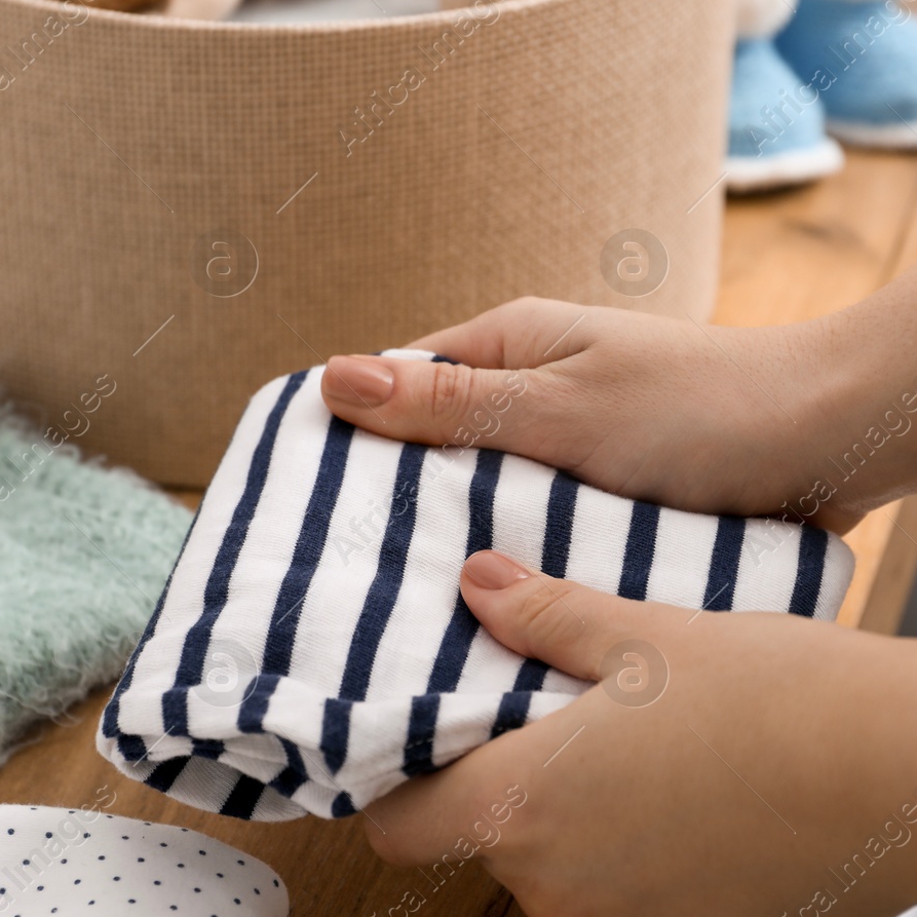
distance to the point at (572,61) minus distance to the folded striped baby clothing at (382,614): 3.8in
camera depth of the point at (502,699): 17.7in
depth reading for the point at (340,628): 18.3in
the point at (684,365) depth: 20.7in
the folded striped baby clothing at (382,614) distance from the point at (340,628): 0.5in
